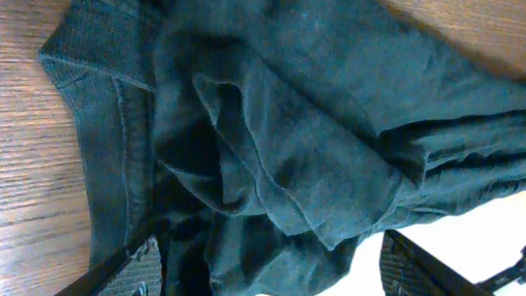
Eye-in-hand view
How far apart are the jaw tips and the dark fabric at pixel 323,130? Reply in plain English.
About 0.061 meters from the dark fabric at pixel 323,130.

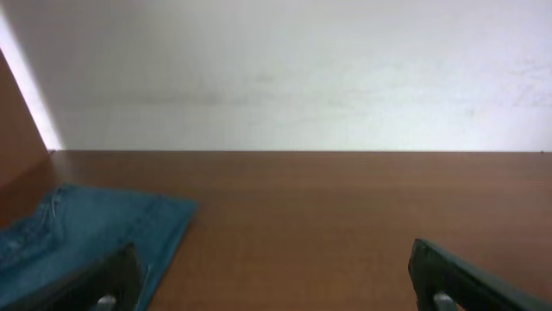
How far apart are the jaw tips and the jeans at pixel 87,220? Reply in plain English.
About 0.403 meters from the jeans.

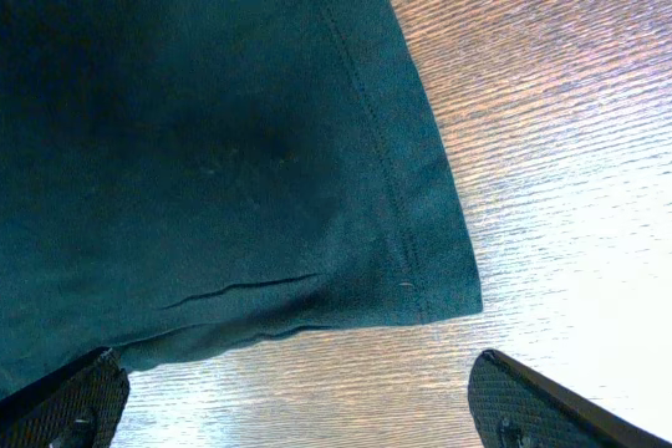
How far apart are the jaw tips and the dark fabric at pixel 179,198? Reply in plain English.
About 0.114 meters from the dark fabric.

